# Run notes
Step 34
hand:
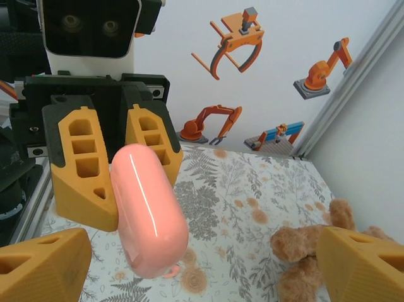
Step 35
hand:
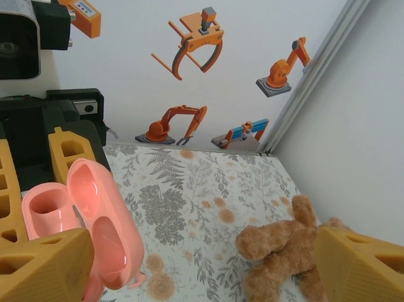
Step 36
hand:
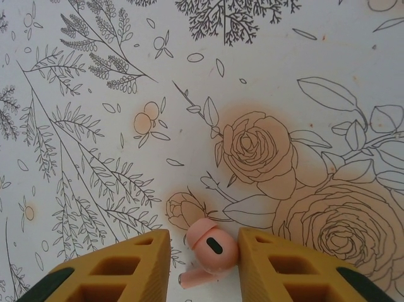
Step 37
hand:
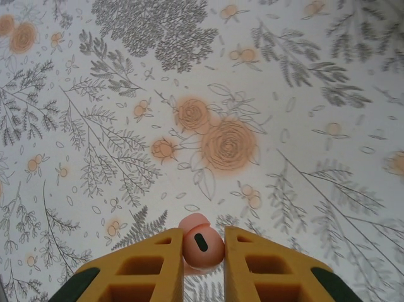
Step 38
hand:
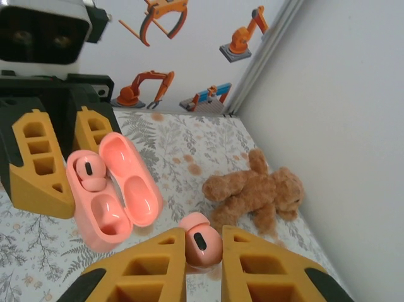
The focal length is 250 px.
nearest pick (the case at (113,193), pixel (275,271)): pixel (275,271)
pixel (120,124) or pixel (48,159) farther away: pixel (120,124)
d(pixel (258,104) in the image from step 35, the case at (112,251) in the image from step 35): 731 mm
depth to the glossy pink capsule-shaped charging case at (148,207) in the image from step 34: 100 mm
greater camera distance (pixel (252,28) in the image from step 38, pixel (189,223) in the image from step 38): pixel (252,28) in the image from step 38
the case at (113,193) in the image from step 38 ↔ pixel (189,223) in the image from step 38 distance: 70 mm
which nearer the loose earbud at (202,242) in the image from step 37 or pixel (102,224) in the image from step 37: the loose earbud at (202,242) in the image from step 37
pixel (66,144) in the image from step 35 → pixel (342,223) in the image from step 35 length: 607 mm
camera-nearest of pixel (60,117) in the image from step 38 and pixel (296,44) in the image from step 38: pixel (60,117) in the image from step 38
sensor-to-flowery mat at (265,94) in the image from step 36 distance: 92 mm
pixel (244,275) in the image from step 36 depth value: 80 mm
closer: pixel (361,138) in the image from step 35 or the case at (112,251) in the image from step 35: the case at (112,251) in the image from step 35
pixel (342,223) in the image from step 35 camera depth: 565 mm
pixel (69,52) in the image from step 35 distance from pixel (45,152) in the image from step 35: 480 mm
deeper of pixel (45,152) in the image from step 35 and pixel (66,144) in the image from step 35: pixel (45,152) in the image from step 35
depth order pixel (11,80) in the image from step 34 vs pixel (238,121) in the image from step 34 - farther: pixel (238,121) in the image from step 34
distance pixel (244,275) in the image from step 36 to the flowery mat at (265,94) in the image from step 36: 63 mm
